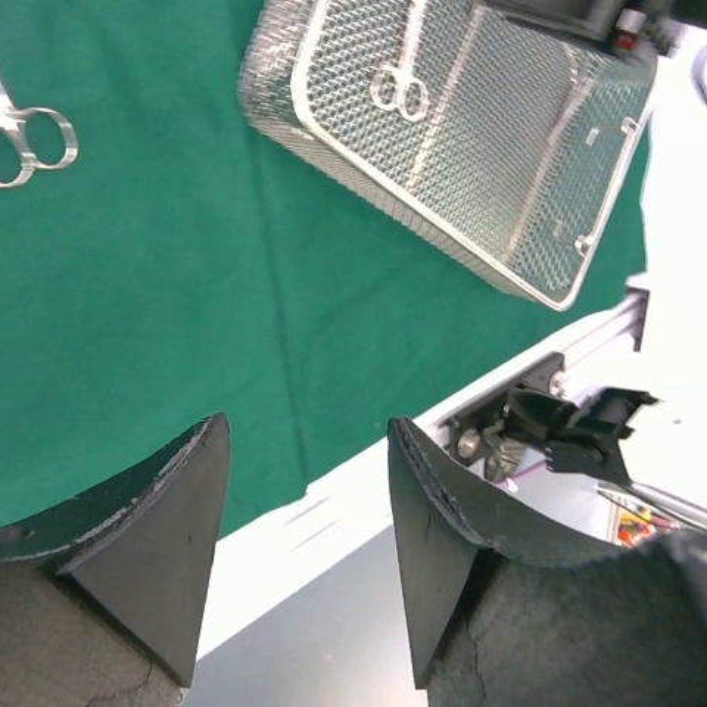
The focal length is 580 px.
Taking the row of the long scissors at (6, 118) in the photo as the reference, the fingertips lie below it.
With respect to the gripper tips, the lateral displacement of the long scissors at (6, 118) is 0.149 m to the left.
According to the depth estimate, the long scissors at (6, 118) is 0.268 m from the camera.
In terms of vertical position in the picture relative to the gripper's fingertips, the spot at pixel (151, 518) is further down.
